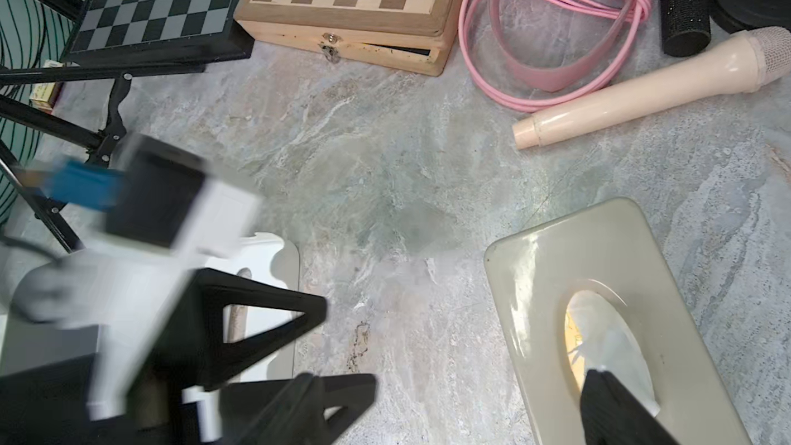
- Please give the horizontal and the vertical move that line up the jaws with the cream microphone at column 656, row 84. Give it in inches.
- right by 7.1 inches; up by 0.3 inches
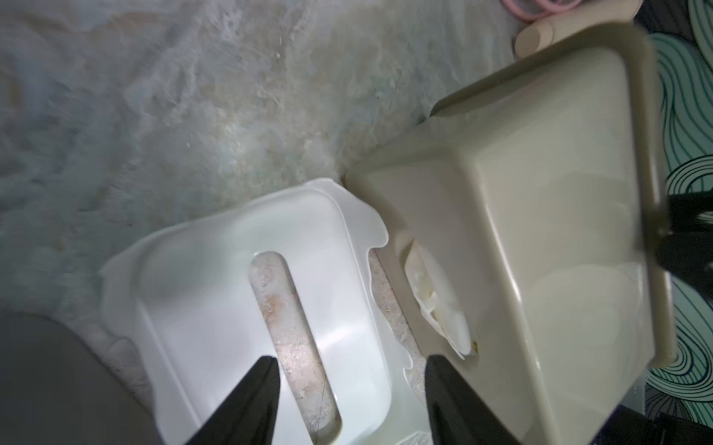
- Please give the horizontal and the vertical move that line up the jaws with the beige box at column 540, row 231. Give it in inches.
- right by 3.0 inches; up by 1.7 inches
